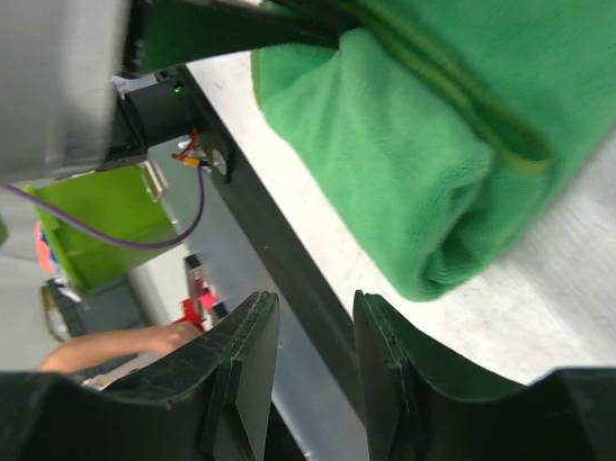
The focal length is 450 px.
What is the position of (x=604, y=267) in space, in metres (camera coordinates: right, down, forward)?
(0.110, 0.014, 0.161)

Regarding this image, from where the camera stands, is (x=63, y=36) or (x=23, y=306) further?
(x=23, y=306)

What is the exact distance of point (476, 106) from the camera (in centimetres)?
16.8

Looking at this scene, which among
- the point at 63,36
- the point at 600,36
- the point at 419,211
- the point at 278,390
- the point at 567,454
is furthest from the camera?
the point at 278,390

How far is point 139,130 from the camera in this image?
46.9 centimetres

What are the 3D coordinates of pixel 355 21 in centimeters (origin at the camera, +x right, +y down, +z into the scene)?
(2.0, -9.0, 19.2)

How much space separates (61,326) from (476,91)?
2.445 meters

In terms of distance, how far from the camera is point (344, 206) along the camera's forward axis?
0.214 m

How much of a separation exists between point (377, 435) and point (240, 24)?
13.3 cm

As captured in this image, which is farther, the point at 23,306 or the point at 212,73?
the point at 23,306

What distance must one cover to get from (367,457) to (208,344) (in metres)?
0.489

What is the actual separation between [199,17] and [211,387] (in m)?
0.112

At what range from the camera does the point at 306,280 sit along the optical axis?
1.437 ft

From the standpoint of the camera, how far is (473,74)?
168 mm

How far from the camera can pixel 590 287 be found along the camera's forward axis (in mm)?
170

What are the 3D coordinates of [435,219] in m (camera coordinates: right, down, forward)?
(0.047, -0.004, 0.162)

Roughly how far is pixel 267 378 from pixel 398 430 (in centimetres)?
5.7

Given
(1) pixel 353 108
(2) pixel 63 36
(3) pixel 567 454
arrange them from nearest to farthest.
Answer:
(3) pixel 567 454, (2) pixel 63 36, (1) pixel 353 108

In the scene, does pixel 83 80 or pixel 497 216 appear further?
pixel 497 216

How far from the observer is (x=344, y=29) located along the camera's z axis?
0.621 feet

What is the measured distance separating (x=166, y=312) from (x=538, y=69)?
230.8 cm

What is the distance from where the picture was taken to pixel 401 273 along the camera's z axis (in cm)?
18.7

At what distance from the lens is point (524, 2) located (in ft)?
0.469
